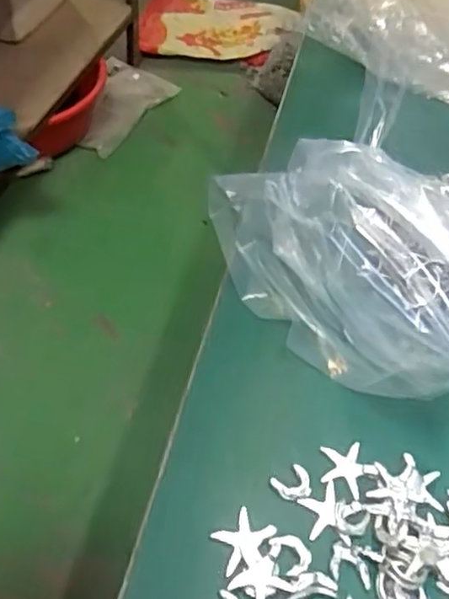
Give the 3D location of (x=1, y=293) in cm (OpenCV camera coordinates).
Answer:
(-44.5, -1.8, 123.8)

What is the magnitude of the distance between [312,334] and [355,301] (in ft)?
0.109

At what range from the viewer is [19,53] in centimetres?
137.1

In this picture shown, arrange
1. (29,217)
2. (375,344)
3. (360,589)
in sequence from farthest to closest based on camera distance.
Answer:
(29,217) > (375,344) > (360,589)

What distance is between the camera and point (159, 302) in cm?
125.6

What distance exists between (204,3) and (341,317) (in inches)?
67.81

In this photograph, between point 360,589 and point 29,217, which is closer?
point 360,589

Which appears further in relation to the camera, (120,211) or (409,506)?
(120,211)

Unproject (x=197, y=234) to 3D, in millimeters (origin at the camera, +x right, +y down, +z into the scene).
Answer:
(-62, -151, 1380)

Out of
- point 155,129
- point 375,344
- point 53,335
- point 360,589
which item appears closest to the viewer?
point 360,589

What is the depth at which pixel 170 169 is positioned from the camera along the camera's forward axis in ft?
4.792

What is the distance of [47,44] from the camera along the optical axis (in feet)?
4.553

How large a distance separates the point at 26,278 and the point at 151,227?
291 millimetres

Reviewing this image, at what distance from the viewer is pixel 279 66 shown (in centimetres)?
160.5

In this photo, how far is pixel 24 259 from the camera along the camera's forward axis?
4.234 feet

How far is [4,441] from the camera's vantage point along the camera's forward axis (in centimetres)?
110.6

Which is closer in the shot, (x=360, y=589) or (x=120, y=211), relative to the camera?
(x=360, y=589)

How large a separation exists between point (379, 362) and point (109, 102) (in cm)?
139.1

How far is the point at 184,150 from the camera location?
1503 mm

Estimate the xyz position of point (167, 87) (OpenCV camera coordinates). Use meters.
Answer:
(-0.158, -0.584, 1.633)

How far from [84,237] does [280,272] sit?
100.6 cm

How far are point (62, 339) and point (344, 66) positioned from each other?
80.7 centimetres

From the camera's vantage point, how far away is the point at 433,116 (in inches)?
22.13
